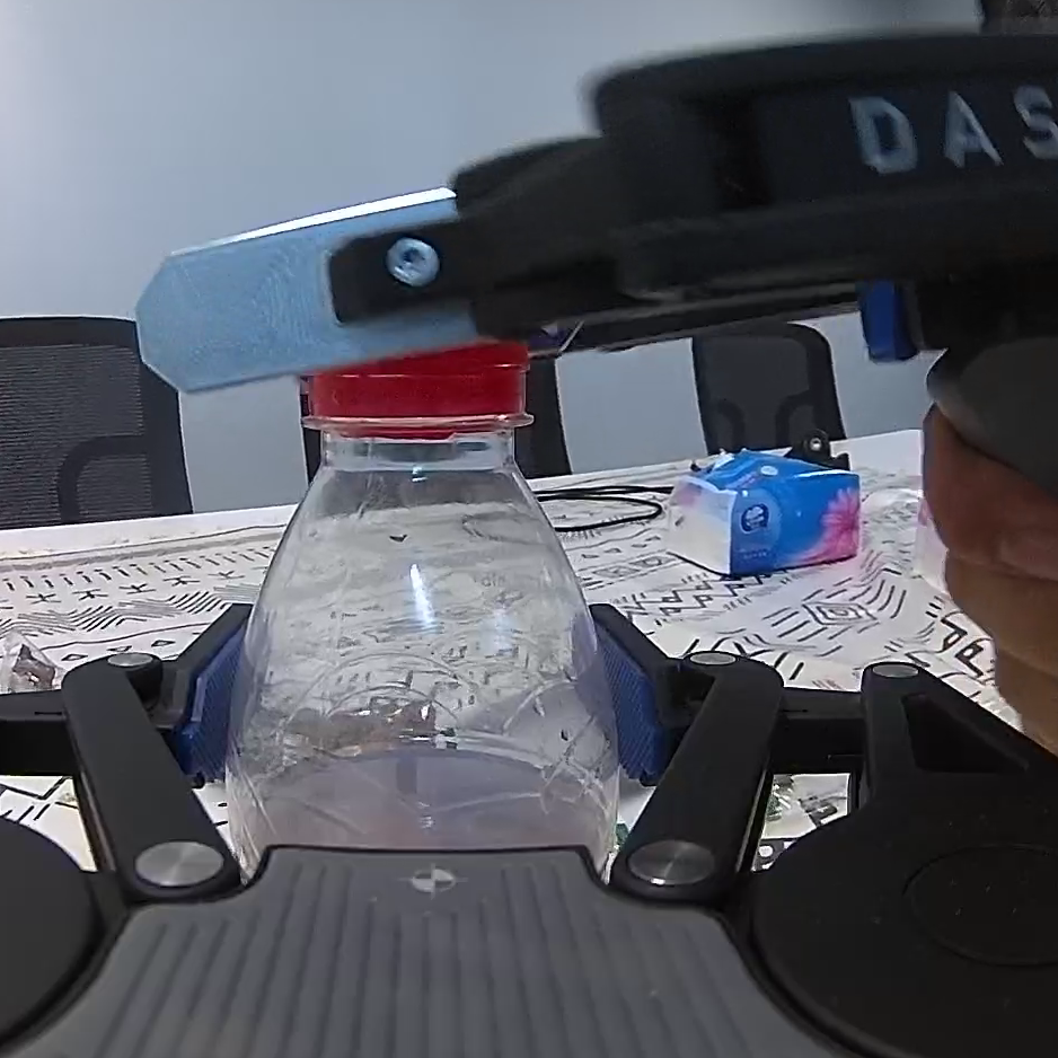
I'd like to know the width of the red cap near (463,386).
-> 0.4 in
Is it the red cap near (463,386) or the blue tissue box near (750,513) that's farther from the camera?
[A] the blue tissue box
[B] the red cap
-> A
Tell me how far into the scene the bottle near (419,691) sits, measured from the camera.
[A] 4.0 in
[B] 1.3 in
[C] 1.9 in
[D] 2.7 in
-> A
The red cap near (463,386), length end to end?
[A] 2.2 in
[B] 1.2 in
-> B
